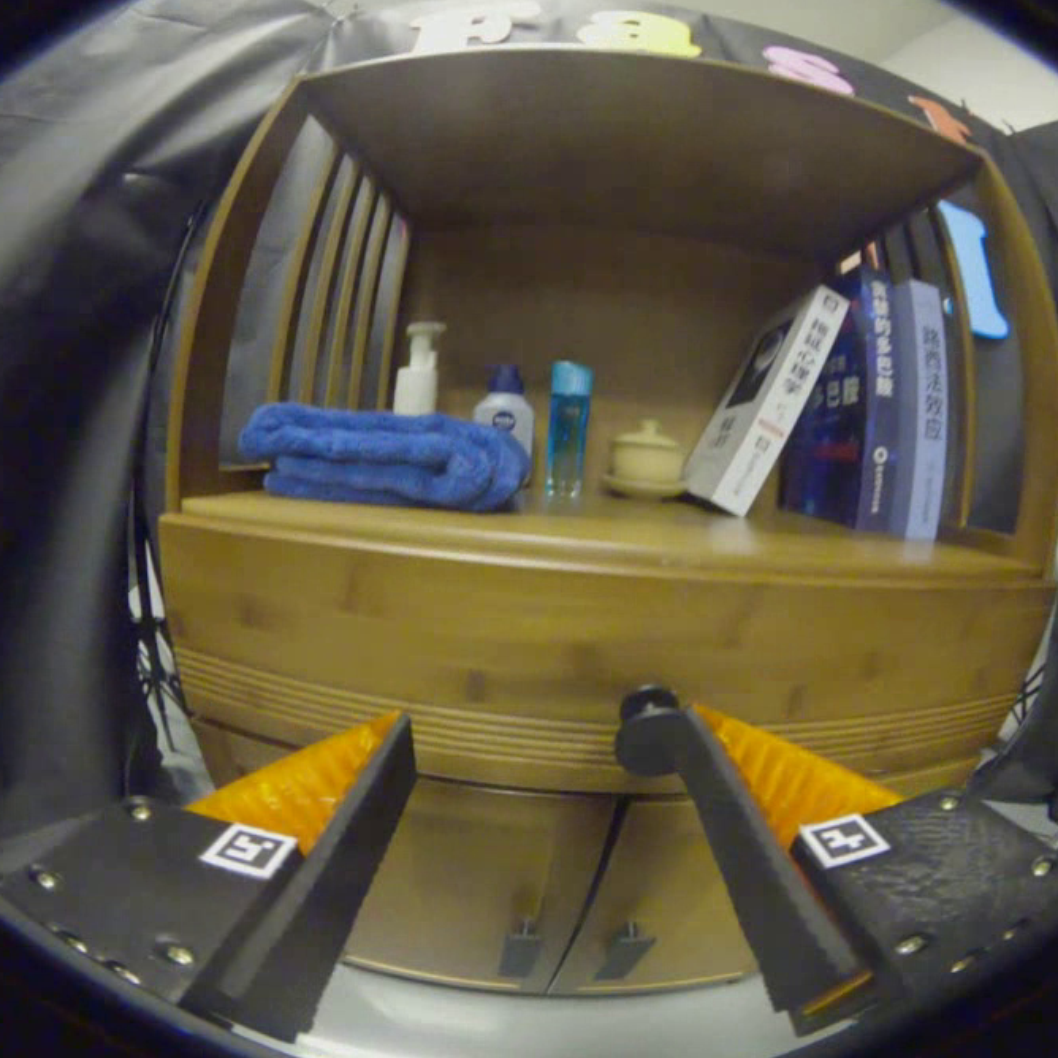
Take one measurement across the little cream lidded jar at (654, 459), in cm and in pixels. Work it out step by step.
Actual size ≈ 7.2 cm
Edge pixels: (610, 454), (685, 463)
Size in pixels = √((685 - 610)² + (463 - 454)²) = 76 px
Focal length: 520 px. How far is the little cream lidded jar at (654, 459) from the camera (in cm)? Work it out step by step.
Distance = focal length × actual size / size in pixels = 520 × 7.2 / 76 = 49.3 cm
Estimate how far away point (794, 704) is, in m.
0.216
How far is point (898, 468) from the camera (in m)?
0.362
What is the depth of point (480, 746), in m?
0.226
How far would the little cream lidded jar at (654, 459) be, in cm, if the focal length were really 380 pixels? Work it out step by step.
Distance = focal length × actual size / size in pixels = 380 × 7.2 / 76 = 36.0 cm
